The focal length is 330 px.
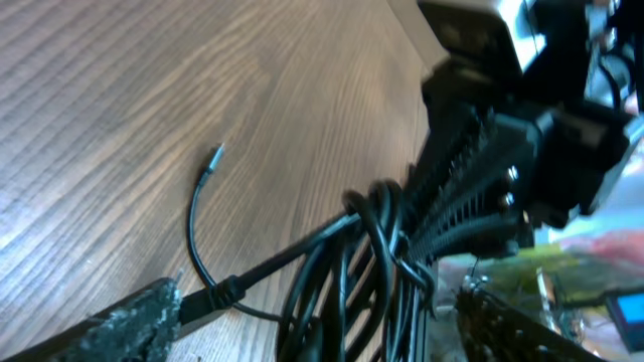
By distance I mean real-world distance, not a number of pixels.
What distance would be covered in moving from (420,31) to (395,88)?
10.35 inches

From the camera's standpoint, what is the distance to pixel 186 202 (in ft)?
0.83

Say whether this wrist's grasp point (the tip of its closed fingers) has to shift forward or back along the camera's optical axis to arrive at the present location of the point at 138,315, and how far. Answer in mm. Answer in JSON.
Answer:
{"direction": "back", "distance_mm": 20}

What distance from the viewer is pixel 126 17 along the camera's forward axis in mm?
258

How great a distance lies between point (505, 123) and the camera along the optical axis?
0.484 ft

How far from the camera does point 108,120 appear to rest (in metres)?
0.23

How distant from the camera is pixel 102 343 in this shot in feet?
0.21

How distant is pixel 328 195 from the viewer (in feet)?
1.28

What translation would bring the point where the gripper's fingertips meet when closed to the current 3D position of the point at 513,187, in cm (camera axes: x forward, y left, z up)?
(6.5, -9.5, 3.1)

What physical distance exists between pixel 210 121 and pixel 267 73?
0.11 metres

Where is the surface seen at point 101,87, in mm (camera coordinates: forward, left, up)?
(228, 157, 66)

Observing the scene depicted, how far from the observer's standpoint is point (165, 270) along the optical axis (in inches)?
8.93

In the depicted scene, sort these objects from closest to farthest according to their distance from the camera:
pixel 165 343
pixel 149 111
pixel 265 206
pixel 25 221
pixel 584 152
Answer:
pixel 165 343 → pixel 584 152 → pixel 25 221 → pixel 149 111 → pixel 265 206

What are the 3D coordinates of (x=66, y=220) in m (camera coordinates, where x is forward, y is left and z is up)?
(0.192, 0.152, -0.023)

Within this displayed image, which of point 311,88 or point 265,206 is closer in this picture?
point 265,206

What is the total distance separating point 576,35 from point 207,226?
0.823 feet

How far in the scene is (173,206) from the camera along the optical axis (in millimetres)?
244

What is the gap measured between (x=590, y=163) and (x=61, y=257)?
0.28 meters

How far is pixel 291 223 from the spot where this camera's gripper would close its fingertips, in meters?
0.24

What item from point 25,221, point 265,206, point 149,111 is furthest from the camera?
point 265,206

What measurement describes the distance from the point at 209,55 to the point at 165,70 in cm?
5.5

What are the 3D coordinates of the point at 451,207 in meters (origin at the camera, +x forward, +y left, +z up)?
(0.154, -0.060, -0.012)

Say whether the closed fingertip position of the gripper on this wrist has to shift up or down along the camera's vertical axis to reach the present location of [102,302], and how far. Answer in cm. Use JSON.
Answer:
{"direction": "down", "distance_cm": 3.9}

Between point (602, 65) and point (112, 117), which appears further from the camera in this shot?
point (112, 117)

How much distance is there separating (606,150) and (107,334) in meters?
0.19

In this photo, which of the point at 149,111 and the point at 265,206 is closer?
the point at 149,111

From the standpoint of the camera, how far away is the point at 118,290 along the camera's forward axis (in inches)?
7.95
